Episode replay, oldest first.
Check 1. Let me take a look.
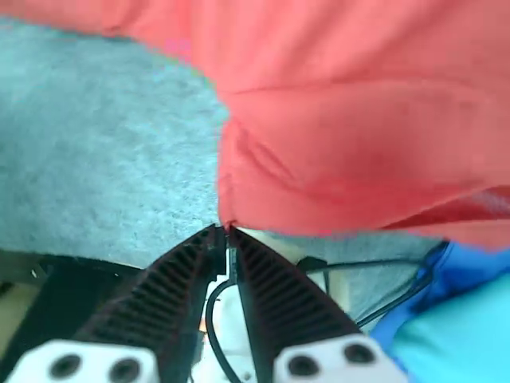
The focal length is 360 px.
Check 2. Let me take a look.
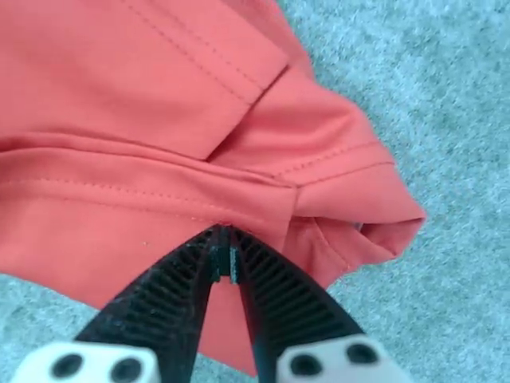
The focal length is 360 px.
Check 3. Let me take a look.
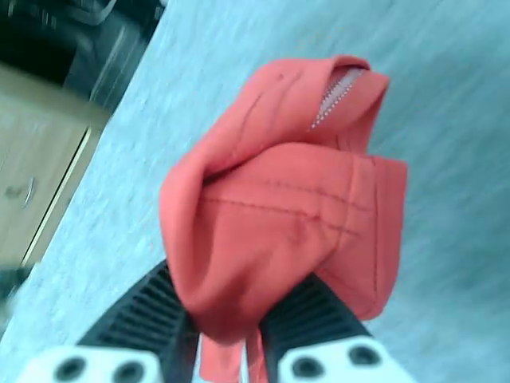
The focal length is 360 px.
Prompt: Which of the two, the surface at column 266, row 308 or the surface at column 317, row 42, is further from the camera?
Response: The surface at column 317, row 42

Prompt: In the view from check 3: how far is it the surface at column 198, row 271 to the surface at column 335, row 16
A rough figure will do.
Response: 9 inches

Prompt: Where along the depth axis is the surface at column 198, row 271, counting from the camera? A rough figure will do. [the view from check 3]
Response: 4 inches

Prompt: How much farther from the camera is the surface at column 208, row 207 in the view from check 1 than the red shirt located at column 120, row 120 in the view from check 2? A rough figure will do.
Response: 3 inches

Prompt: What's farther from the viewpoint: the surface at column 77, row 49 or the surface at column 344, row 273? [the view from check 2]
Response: The surface at column 344, row 273

